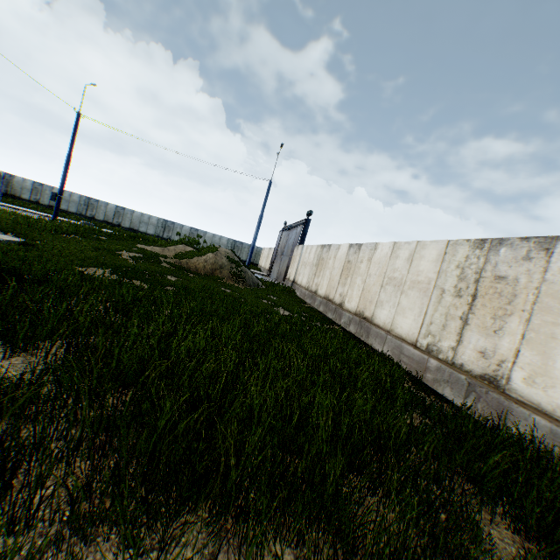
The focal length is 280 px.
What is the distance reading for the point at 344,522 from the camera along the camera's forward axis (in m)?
2.19

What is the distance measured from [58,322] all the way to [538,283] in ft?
25.9

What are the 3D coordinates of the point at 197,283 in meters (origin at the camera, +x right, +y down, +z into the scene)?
(-3.69, 0.14, 12.49)

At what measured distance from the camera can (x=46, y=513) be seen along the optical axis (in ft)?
6.05

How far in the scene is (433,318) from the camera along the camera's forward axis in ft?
23.4

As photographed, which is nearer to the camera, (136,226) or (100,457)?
(100,457)

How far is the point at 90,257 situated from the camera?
33.4 ft

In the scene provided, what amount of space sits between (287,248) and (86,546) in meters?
26.5

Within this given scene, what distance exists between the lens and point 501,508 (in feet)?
9.94

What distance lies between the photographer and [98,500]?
6.63 ft

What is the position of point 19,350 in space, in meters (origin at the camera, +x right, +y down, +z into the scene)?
(-3.16, 0.85, 3.40)

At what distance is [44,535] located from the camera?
172 cm

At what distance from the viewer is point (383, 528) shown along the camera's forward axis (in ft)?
7.36

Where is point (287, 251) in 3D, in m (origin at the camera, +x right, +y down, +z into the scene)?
(0.73, -2.80, 27.53)

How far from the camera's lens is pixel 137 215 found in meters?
42.6

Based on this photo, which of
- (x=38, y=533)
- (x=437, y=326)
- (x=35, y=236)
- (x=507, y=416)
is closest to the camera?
(x=38, y=533)

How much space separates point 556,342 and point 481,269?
2.07 m

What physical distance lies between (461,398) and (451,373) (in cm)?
55

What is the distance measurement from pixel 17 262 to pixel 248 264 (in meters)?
13.5

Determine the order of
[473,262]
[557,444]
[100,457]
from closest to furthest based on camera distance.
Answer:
[100,457]
[557,444]
[473,262]

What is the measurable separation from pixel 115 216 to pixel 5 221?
112 feet

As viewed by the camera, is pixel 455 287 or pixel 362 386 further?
pixel 455 287

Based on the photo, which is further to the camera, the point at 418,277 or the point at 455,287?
the point at 418,277
